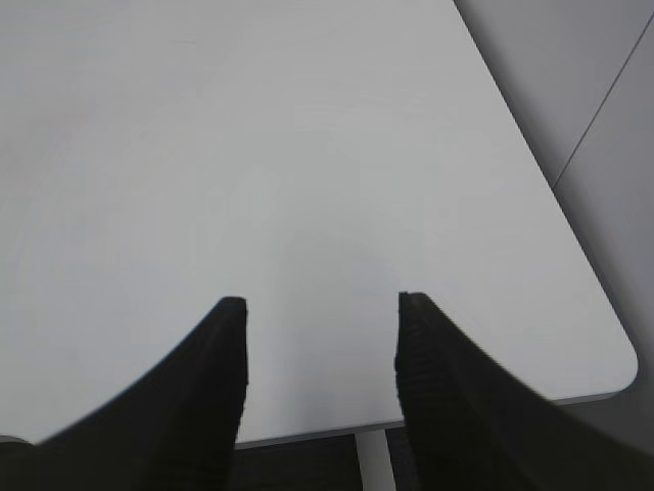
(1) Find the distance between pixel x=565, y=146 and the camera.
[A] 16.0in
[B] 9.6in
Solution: A
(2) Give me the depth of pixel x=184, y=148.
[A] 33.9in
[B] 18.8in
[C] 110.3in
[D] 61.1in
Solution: B
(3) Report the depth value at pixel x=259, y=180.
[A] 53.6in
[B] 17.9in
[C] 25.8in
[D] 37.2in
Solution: B
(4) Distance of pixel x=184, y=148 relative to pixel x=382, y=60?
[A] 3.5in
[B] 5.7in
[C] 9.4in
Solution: C
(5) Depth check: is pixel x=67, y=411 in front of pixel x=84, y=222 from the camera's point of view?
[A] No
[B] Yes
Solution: B
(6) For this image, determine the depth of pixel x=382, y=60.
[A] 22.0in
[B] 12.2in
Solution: A
